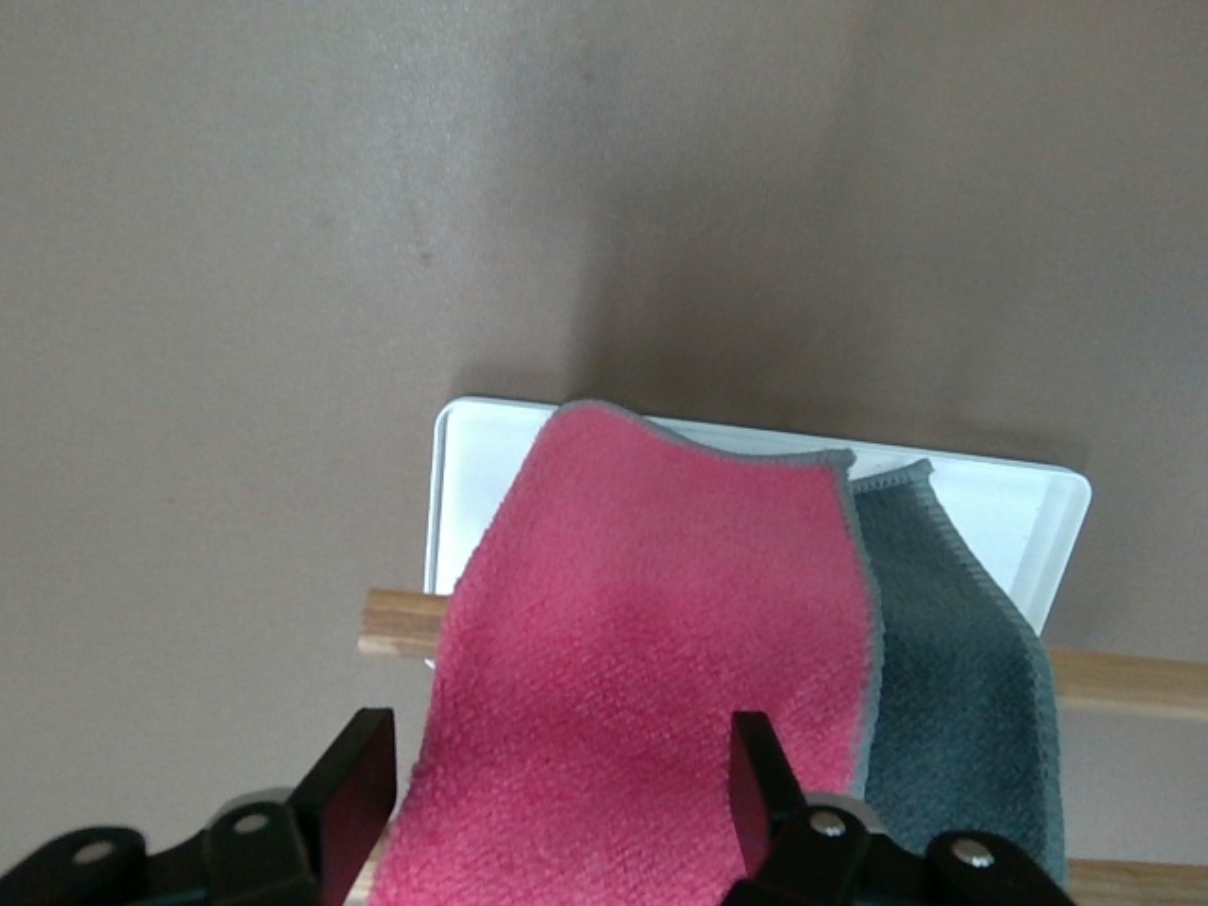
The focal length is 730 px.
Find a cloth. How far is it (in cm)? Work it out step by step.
Pixel: (661, 584)
Endpoints: (440, 644), (869, 731)
Size in the image = sqrt((869 - 440)**2 + (731 - 644)**2) = 438 px
Physical size ~ 9.4 cm
Depth = focal length * physical size / size in the image = 730 * 9.4 / 438 = 15.7 cm
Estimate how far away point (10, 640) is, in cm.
26.6
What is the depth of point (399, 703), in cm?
28.6
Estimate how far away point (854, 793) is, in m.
0.152
